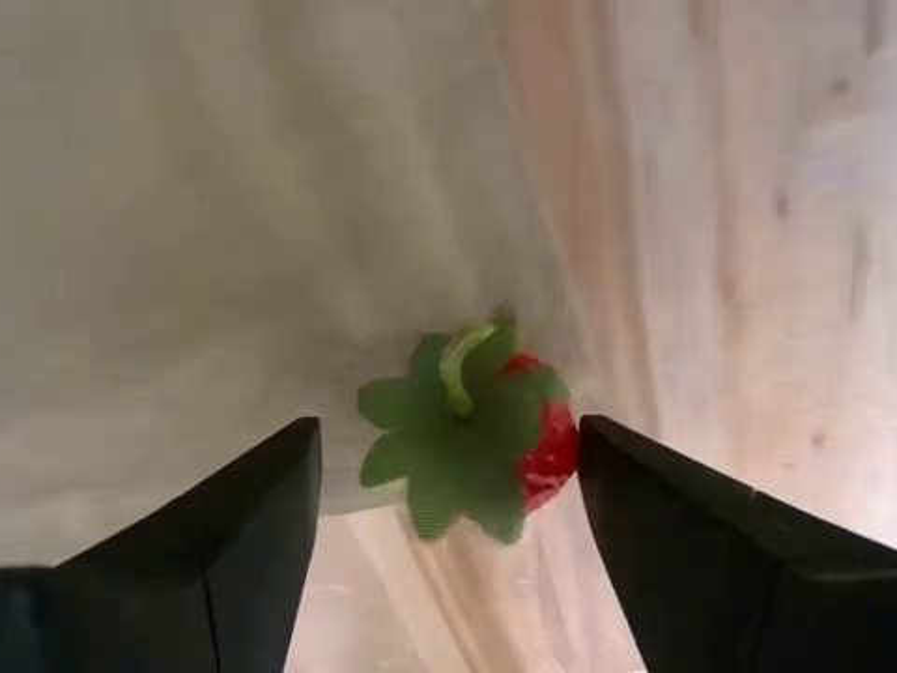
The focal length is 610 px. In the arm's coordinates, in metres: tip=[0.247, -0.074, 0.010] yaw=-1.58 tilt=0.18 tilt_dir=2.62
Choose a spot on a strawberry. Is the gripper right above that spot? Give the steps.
Strawberry: at (473, 434)
Going straight down, the gripper lands at: (455, 441)
Error right in the picture: about 0.003 m
Error up in the picture: about 0.003 m
Picture right, in the arm's axes = (cos(yaw), sin(yaw)) = (cos(-1.58), sin(-1.58)) = (-0.009, -1.000)
Picture up, in the arm's axes = (-sin(yaw), cos(yaw)) = (1.000, -0.009)
Move = error right * picture right + error up * picture up = 0.003 * (-0.009, -1.000) + 0.003 * (1.000, -0.009) = (0.003, -0.003) m
Goal = tip + move = (0.247, -0.074) + (0.003, -0.003) = (0.250, -0.077) m
Length of the move = sqrt(0.003^2 + (-0.003)^2) = 0.004 m
Lined up (within 0.02 m)? 0.004 < 0.02, so yes
